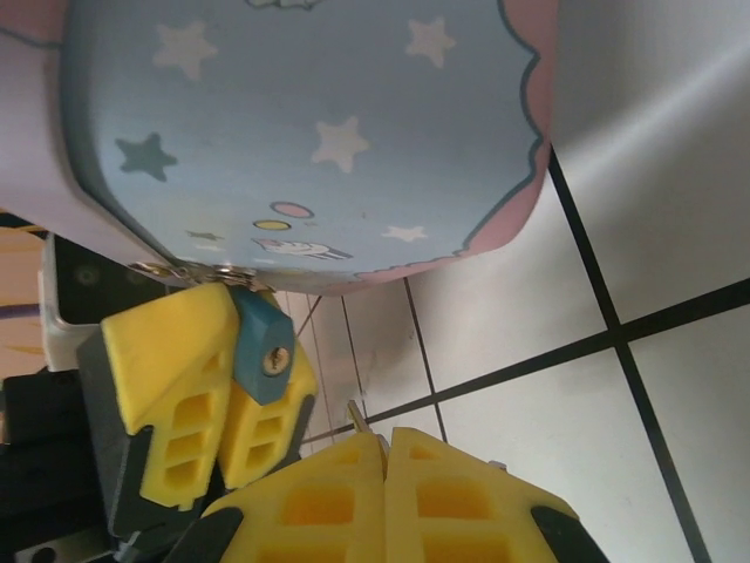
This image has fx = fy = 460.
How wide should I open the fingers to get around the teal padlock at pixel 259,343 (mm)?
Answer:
About 15 millimetres across.
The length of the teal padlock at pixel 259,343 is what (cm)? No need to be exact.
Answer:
close to 3 centimetres
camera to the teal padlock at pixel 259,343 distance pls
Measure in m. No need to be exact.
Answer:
0.11 metres.
